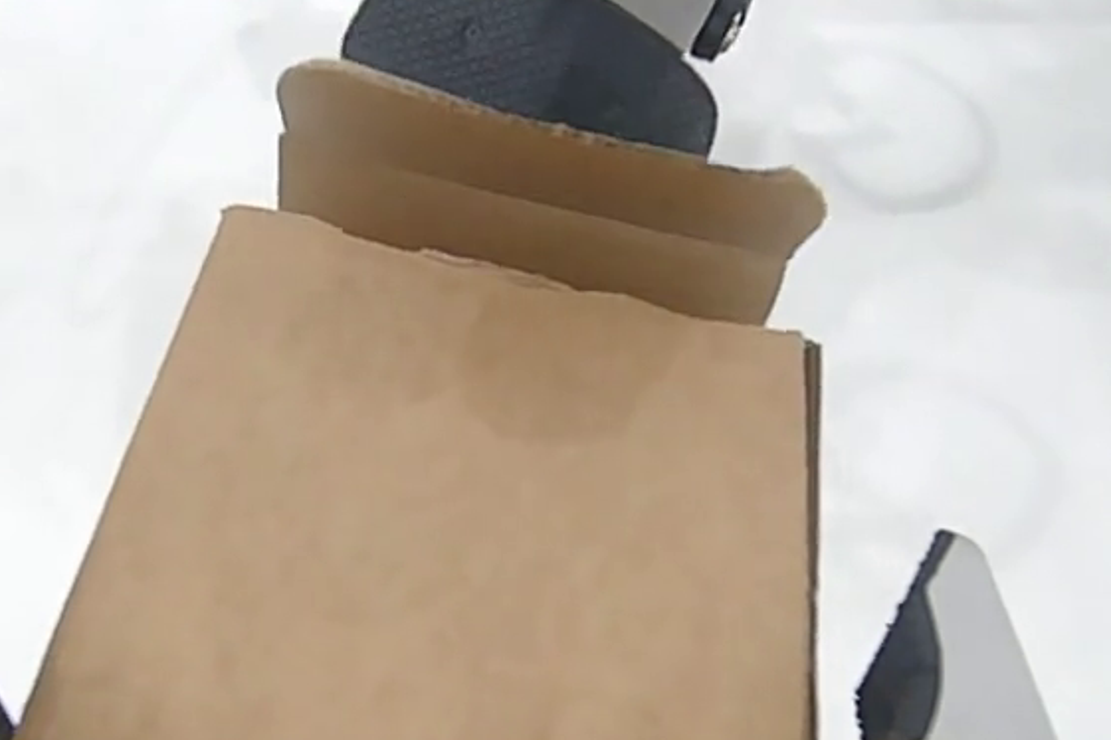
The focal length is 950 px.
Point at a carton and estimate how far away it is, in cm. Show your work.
Position in the image: (460, 626)
Opposite edges: (129, 450), (811, 613)
Span in pixels = sqrt((811 - 129)**2 + (613 - 450)**2) = 701 px
True span ~ 8.0 cm
Depth = focal length * true span / span in pixels = 950 * 8.0 / 701 = 10.8 cm
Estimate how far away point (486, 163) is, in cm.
12.2
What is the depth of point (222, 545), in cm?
10.1
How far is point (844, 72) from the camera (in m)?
0.29
